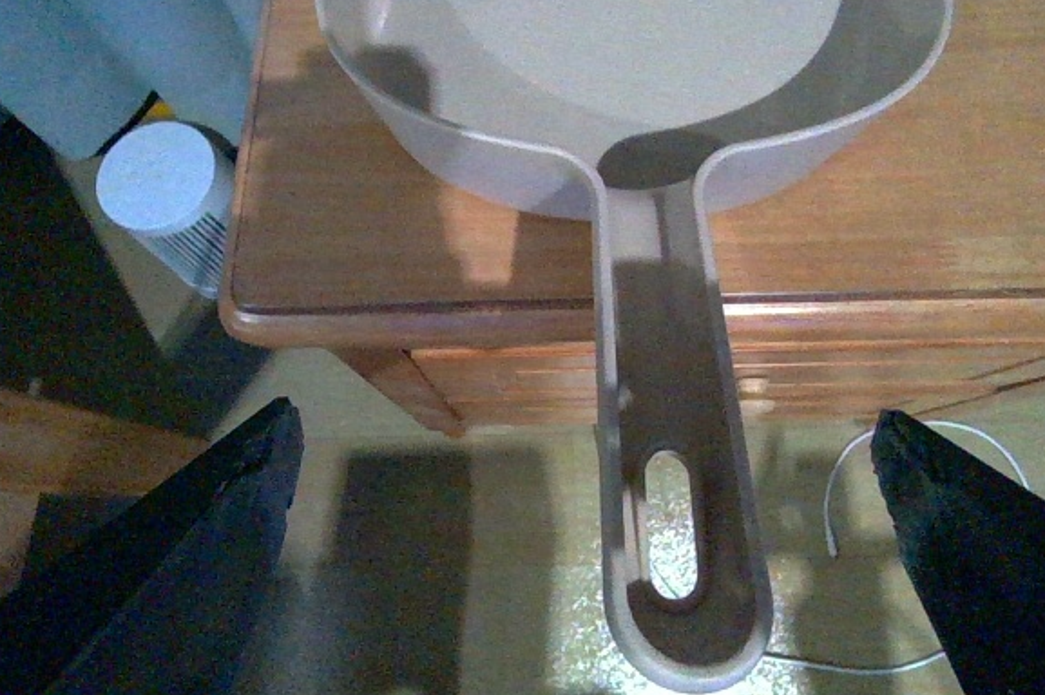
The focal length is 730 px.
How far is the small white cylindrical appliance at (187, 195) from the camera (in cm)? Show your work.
Real size ≈ 10.7 cm
Edge pixels: (144, 245), (222, 156)
Size in the image = sqrt((222 - 144)^2 + (245 - 156)^2) = 118 px
Depth = focal length * real size / size in the image = 730 * 10.7 / 118 = 66.2 cm
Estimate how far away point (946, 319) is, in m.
0.26
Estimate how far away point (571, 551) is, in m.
0.69
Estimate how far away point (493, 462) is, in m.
0.72
